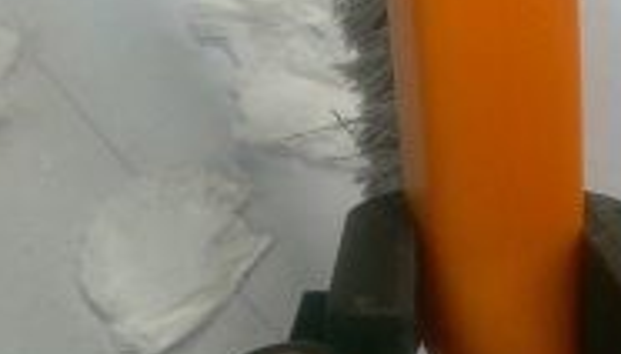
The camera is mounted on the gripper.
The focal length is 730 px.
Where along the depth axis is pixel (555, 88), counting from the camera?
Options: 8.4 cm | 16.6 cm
8.4 cm

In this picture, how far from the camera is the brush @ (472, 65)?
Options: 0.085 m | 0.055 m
0.085 m

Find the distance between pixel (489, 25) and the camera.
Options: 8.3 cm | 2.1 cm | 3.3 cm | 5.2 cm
8.3 cm

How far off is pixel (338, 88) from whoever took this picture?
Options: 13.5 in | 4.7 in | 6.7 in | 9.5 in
9.5 in

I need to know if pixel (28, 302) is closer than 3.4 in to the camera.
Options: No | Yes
No

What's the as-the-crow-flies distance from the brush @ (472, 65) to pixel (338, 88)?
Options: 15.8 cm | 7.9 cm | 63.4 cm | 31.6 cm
15.8 cm

